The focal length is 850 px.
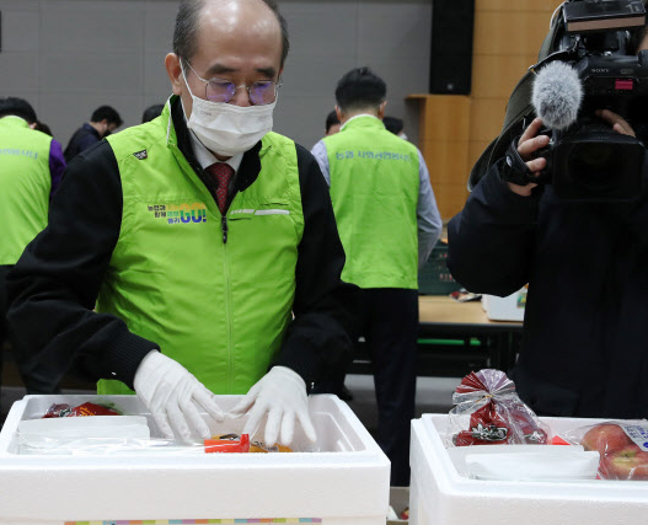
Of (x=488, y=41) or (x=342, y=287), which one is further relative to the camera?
(x=488, y=41)

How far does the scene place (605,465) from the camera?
97cm

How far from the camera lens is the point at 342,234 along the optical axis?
3.41m

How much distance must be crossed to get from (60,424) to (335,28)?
742 centimetres

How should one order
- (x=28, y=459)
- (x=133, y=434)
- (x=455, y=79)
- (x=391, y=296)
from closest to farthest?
(x=28, y=459) → (x=133, y=434) → (x=391, y=296) → (x=455, y=79)

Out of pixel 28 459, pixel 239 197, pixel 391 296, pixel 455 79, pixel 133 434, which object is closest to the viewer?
pixel 28 459

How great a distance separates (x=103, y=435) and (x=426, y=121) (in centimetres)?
705

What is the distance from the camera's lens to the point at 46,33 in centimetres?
801

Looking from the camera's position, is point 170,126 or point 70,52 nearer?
point 170,126

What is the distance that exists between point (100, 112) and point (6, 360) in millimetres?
3529

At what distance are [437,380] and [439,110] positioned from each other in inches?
126

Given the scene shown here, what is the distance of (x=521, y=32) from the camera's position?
7.82m

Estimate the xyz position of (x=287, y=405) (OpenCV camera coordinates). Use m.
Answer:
(-0.05, 0.18, 1.09)

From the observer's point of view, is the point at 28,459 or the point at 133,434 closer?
the point at 28,459

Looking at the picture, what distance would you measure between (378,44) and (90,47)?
8.93ft

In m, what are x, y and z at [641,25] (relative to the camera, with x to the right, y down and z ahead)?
(0.40, -0.30, 1.09)

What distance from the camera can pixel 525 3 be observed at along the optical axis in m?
7.75

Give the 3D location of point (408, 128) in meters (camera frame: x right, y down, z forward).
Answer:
(0.82, -1.29, 8.22)

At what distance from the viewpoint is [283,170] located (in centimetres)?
133

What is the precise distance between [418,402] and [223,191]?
3.68 metres

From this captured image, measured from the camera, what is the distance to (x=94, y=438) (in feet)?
3.32

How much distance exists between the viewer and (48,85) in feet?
26.5

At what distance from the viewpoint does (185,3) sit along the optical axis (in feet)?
4.23
